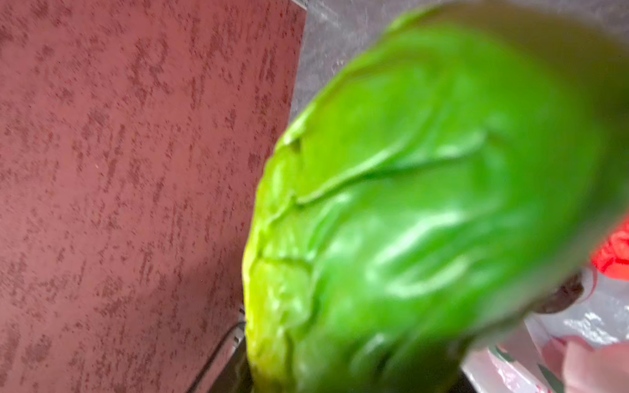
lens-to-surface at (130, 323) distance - 63.0 centimetres
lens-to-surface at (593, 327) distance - 28.3 centimetres
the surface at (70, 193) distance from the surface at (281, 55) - 50.9 centimetres
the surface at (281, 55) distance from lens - 76.8 centimetres
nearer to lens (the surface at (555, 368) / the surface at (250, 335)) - the surface at (250, 335)
